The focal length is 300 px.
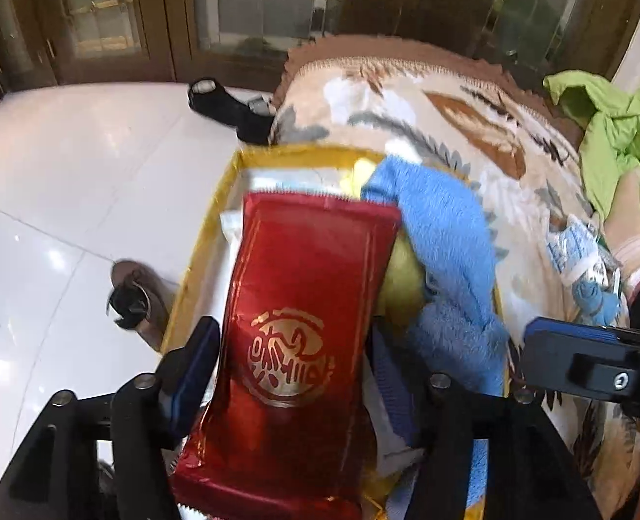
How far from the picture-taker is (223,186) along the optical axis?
0.645 ft

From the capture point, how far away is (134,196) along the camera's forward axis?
0.70m

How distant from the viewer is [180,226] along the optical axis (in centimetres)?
68.1

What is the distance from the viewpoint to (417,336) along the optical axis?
12.2 centimetres

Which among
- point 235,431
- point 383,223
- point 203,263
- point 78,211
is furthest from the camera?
point 78,211

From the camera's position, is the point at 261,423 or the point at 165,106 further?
the point at 165,106

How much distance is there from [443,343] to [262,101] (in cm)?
88.6

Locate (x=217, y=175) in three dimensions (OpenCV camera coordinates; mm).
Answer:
(-279, -232, 771)

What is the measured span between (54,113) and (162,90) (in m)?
0.60

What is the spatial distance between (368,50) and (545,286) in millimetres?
411

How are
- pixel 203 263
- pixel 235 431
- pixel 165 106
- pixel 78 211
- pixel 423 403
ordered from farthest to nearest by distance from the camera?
pixel 165 106
pixel 78 211
pixel 203 263
pixel 235 431
pixel 423 403

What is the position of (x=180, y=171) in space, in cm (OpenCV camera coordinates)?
(-39.4, -24.8, 76.2)

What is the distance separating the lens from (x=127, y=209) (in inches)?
26.76

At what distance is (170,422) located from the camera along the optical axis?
0.06 metres

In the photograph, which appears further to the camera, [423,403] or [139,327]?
[139,327]

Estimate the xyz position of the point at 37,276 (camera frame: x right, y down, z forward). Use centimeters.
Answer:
(-74.9, 5.9, 54.0)

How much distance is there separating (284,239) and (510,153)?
32.5 cm

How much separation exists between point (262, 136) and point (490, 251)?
2.608 feet

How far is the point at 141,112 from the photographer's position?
878 mm

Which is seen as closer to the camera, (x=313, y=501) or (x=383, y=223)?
(x=313, y=501)

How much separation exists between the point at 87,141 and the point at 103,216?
422 millimetres

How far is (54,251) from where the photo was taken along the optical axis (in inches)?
22.90

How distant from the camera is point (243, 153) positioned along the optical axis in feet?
0.70
